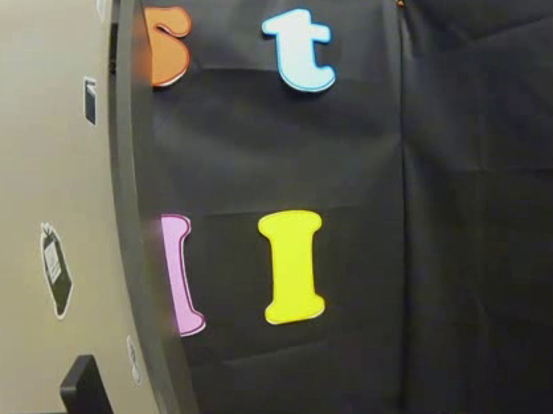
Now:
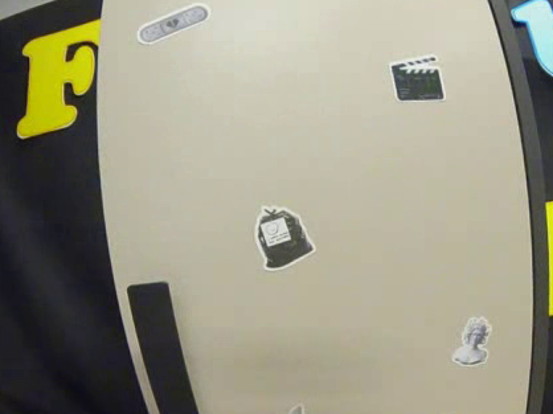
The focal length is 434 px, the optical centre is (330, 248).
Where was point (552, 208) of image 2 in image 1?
[278, 217]
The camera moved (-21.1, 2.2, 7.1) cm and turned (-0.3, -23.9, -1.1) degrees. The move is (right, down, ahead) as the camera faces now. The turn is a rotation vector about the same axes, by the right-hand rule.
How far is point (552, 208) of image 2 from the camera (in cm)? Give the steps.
Same point in image 1: (278, 217)
Lens distortion: too large to triangulate
Estimated depth ≈ 95.9 cm
